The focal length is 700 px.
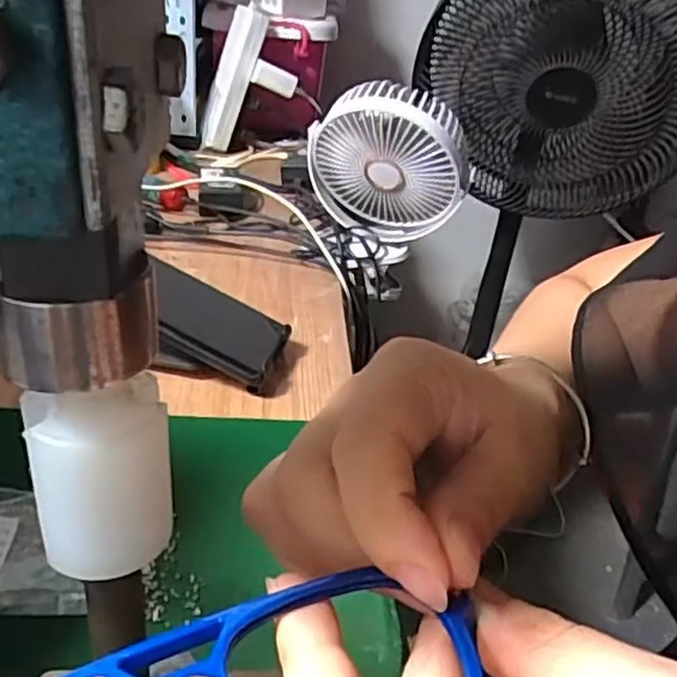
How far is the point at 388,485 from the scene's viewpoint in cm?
15.3

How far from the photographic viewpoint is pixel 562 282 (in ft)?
1.28

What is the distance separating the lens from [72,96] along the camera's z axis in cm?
9.5

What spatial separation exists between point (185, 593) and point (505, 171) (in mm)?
869

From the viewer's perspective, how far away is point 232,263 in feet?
2.21

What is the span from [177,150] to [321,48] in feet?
0.86

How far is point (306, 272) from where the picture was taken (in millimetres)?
667

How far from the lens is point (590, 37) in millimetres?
872

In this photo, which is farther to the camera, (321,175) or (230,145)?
(230,145)

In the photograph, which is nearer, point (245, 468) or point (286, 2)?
point (245, 468)

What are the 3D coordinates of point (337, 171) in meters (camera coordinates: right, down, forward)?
(-0.001, -0.165, 0.693)

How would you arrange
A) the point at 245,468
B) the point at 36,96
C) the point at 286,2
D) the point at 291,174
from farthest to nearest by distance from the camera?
the point at 286,2, the point at 291,174, the point at 245,468, the point at 36,96

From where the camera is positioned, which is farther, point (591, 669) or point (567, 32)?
point (567, 32)

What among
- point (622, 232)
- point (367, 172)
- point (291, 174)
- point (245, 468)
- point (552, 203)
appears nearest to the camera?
point (245, 468)

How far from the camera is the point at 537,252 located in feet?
4.79

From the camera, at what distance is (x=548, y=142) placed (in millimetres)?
1030

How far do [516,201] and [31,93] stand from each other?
1.05 m

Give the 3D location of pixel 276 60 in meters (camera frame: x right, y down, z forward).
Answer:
(-0.083, -0.373, 0.941)

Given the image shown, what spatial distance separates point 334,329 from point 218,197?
0.802 ft

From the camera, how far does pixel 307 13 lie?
1019 millimetres

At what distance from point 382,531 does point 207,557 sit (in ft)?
0.79

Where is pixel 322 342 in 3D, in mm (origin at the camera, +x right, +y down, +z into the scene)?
(-13, 3, 565)
